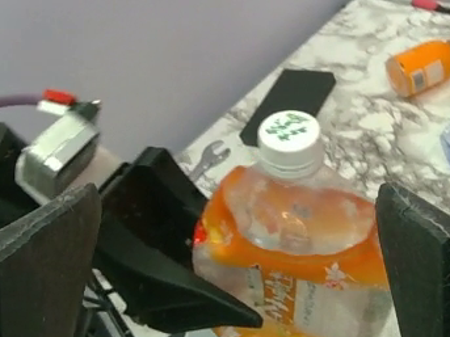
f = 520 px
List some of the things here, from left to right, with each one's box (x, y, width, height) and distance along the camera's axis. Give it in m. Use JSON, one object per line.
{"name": "metal wrench", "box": [189, 140, 42, 42], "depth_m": 0.862}
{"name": "black smartphone", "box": [240, 69, 96, 78], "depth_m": 0.845}

